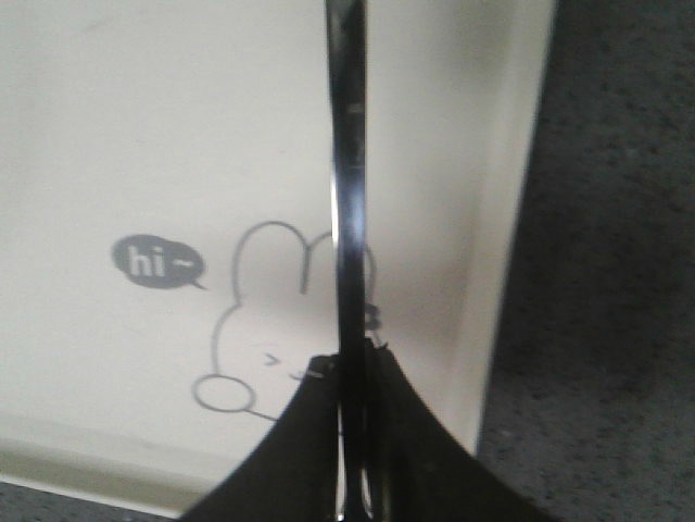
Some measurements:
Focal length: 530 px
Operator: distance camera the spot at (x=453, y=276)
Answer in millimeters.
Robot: approx. 178 millimeters
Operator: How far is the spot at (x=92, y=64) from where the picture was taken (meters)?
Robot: approx. 0.176 meters
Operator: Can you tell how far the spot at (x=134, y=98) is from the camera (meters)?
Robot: approx. 0.177 meters
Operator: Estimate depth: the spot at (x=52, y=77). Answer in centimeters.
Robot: approx. 17.8 centimeters
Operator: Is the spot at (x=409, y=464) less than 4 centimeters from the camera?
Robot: no
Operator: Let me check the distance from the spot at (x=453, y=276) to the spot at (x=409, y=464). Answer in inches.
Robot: approx. 4.4 inches
